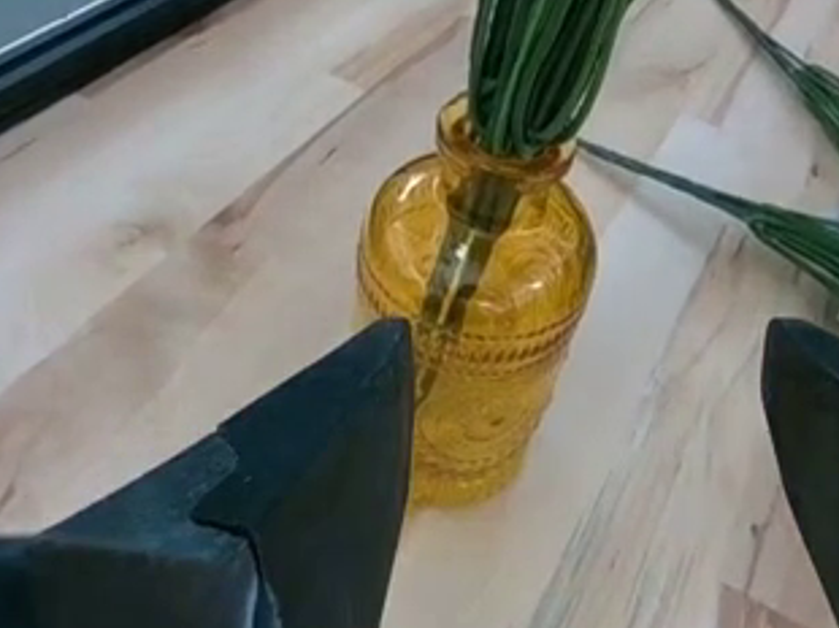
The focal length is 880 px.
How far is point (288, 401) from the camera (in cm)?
8.1
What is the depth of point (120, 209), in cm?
33.7
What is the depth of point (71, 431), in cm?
26.8
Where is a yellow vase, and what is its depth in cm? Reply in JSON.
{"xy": [480, 242], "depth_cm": 21.7}
